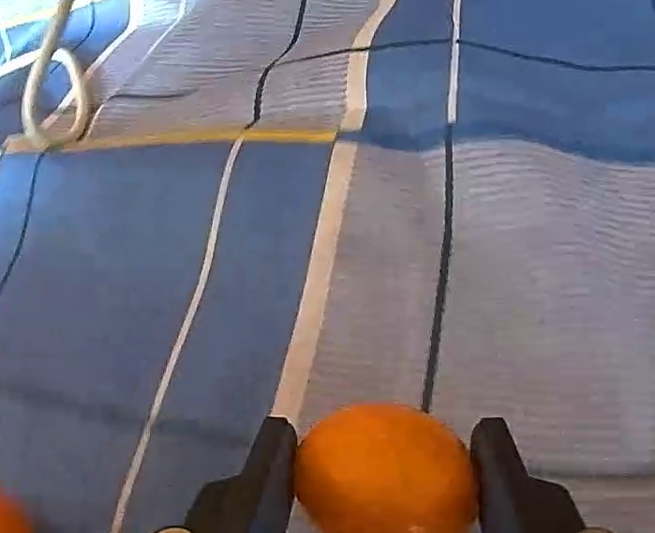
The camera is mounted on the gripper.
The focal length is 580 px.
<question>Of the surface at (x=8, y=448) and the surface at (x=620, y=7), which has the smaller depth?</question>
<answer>The surface at (x=8, y=448).</answer>
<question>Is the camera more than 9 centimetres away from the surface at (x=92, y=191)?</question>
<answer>Yep.</answer>
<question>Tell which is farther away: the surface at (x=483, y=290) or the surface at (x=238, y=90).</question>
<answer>The surface at (x=238, y=90).</answer>
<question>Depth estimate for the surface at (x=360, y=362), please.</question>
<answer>15.2 centimetres.</answer>
